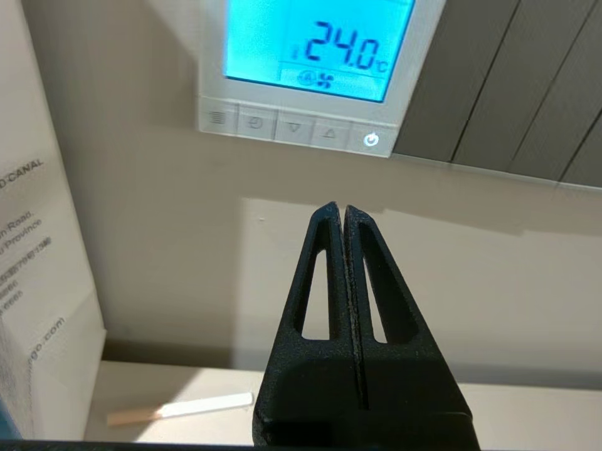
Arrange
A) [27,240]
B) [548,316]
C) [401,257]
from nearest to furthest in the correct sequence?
[27,240], [401,257], [548,316]

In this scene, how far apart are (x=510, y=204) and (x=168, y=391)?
0.236m

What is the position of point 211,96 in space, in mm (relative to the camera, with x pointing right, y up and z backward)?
(-36, 52, -165)

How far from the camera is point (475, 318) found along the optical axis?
29.0cm

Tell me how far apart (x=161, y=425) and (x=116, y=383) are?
0.041m

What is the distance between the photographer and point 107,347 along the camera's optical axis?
0.992ft

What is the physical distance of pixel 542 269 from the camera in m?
0.259

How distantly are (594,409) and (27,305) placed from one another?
38.4 cm

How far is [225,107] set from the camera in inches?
6.61

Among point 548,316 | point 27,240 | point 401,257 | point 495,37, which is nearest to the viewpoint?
point 495,37

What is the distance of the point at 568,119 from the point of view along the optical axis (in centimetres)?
17.6

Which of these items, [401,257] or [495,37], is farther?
[401,257]

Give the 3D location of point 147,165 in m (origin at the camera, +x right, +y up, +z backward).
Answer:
(-0.076, 0.030, -0.204)

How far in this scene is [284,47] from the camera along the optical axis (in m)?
0.154

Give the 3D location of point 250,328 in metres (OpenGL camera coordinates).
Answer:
(-0.036, -0.074, -0.292)

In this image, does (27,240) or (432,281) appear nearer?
(27,240)

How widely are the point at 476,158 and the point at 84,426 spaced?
0.846 feet

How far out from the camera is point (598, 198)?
0.731 feet

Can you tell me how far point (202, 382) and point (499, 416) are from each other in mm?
211

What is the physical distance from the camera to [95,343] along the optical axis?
0.261 m

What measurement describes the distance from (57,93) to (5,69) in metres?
0.033

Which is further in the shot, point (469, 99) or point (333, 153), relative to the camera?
point (333, 153)

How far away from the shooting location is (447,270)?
0.258m
